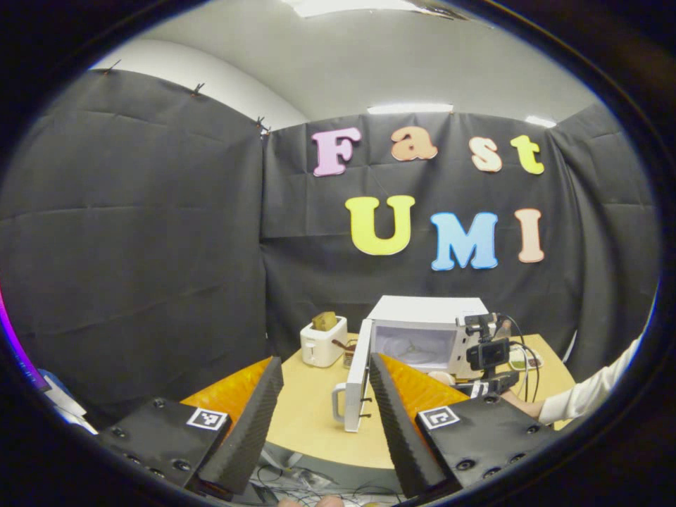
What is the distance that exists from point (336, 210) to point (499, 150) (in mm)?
1093

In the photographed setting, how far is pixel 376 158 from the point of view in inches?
45.79

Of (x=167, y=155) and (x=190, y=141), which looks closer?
(x=167, y=155)

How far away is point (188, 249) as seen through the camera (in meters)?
0.82

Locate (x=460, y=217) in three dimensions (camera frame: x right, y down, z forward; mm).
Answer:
(644, -214, 1048)

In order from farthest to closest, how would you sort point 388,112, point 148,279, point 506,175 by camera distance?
point 388,112
point 506,175
point 148,279

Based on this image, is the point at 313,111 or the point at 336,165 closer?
the point at 336,165

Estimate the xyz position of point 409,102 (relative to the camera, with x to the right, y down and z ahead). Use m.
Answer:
(1.033, -2.388, 2.345)

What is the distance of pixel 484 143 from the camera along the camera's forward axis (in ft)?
3.15

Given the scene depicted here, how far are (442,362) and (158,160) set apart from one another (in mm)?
1496

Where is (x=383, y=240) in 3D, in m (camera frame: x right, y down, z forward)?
(0.236, -0.077, 1.147)

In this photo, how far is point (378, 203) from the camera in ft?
3.79

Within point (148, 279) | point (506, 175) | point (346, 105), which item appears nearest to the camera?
point (148, 279)

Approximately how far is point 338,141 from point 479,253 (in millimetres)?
1094

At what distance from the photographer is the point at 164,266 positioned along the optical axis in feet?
2.31

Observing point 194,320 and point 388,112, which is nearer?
point 194,320

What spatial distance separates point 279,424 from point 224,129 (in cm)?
156.5

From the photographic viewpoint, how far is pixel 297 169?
1274 mm

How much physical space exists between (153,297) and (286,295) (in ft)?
2.46

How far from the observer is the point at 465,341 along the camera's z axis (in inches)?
24.37

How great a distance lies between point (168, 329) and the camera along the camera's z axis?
2.205 feet

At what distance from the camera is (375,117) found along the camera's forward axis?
115.3cm

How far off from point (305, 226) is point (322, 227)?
10.3 cm
